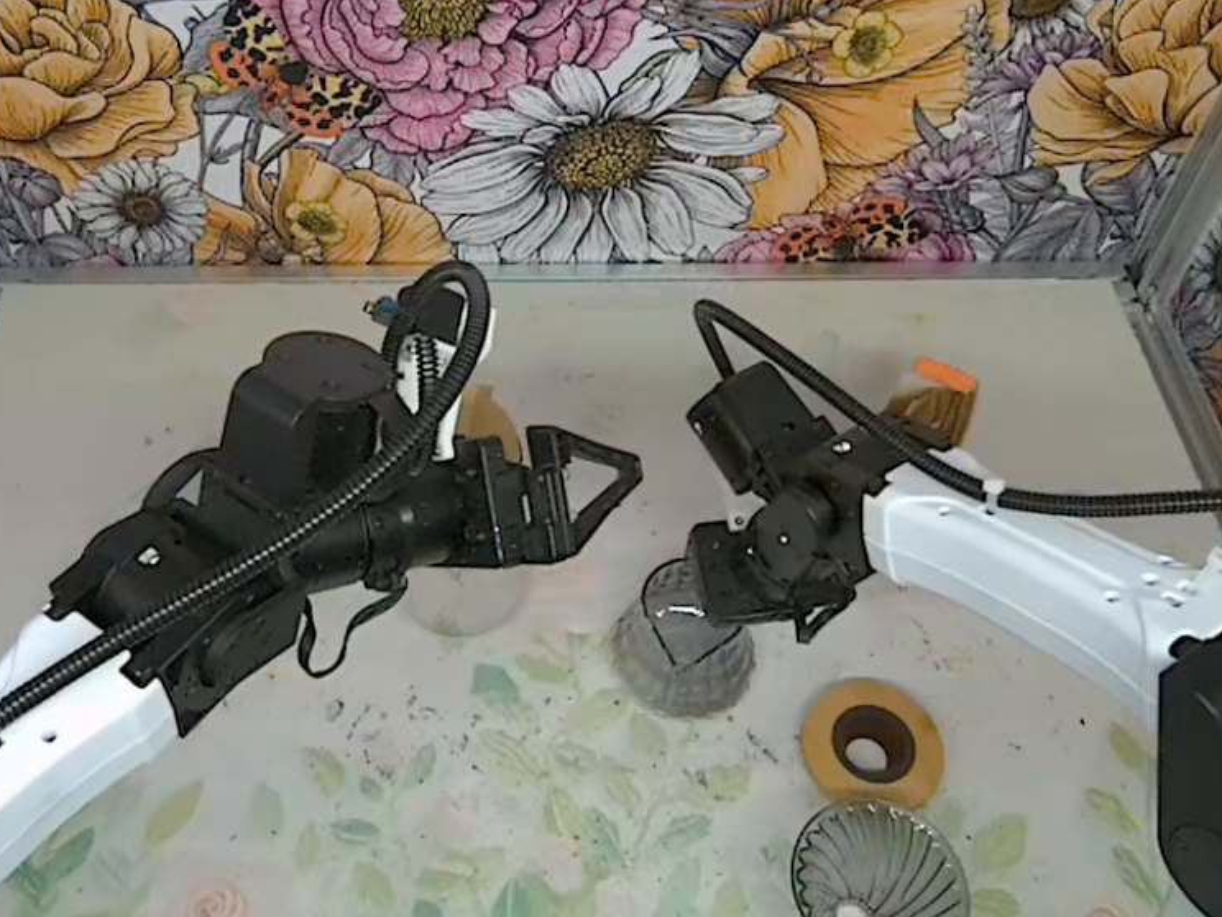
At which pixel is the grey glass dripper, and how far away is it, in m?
(879, 883), 0.829 m
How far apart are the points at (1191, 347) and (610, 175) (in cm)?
60.6
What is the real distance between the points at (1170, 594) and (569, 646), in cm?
52.4
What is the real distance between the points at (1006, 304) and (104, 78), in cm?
89.2
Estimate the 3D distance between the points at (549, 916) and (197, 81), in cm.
75.4
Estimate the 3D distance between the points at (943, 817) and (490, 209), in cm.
67.5
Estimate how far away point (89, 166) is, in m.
1.198
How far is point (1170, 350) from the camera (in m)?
1.259
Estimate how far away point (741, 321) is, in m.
0.703
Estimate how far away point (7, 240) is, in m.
1.267
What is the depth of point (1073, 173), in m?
1.209
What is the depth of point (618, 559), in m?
1.037
